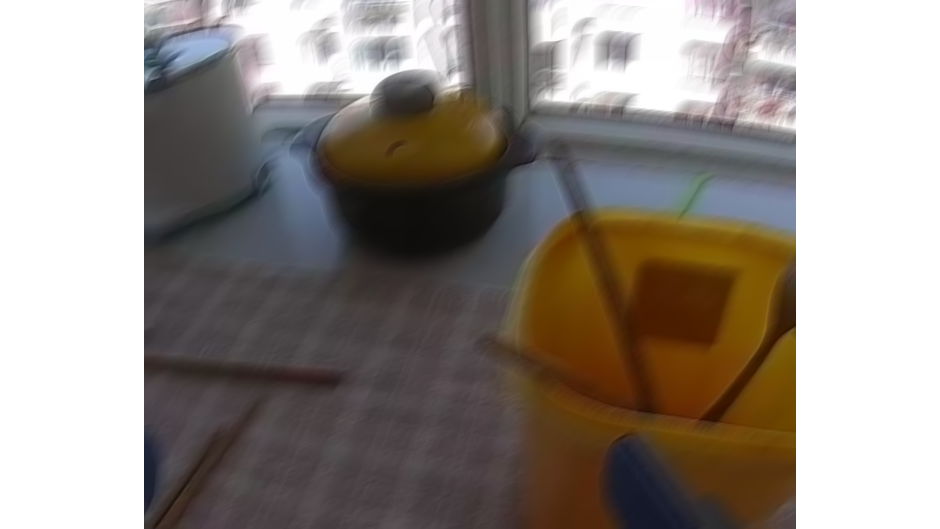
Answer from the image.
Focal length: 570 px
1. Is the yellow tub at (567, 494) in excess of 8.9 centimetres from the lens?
Yes
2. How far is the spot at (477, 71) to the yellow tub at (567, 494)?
Estimated: 42.8 centimetres.
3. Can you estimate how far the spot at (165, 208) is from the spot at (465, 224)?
~27.0 centimetres
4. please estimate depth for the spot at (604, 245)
I'd estimate 25.0 centimetres.
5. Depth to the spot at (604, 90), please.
Its depth is about 56.2 centimetres.
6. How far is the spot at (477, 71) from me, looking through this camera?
53.4 centimetres or so.
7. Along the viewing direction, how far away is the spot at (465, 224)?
Somewhere near 42.6 centimetres.
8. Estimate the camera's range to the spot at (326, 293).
I'd estimate 41.3 centimetres.
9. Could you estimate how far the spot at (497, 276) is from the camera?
Around 42.9 centimetres.
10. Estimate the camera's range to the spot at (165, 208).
45.6 centimetres from the camera.
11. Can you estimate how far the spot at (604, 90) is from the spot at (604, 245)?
Looks like 36.5 centimetres.
